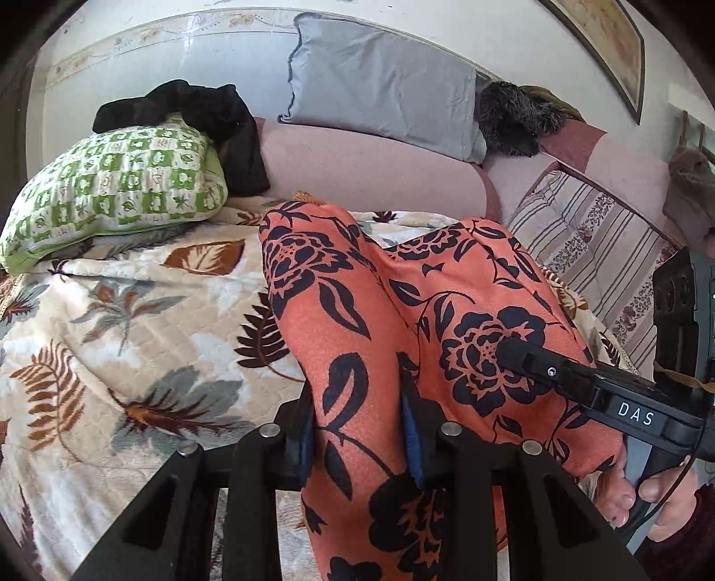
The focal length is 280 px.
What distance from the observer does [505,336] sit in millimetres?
149

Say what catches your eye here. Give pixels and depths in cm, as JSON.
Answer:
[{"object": "bed", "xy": [134, 313], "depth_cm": 25.6}]

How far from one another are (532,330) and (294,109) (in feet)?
2.276

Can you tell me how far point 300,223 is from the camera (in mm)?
175

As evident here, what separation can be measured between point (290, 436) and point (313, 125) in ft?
2.328

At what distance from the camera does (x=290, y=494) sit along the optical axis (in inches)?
6.70

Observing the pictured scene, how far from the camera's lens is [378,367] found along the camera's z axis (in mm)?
104

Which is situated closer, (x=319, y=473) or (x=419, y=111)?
(x=319, y=473)

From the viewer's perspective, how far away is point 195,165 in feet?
1.140

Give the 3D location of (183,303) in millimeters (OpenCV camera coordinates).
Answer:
(-216, -6, 294)

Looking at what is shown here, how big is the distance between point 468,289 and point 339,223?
10.1cm

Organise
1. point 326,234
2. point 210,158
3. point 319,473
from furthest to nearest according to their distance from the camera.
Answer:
point 210,158 → point 326,234 → point 319,473

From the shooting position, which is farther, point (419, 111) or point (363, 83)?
point (419, 111)

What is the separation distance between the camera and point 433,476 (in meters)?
0.065

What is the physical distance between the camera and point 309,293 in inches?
4.89

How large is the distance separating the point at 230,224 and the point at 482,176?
731 mm

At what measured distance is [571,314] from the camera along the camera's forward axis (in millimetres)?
470

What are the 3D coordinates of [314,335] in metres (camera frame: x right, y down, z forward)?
(-0.017, 0.011, 0.109)
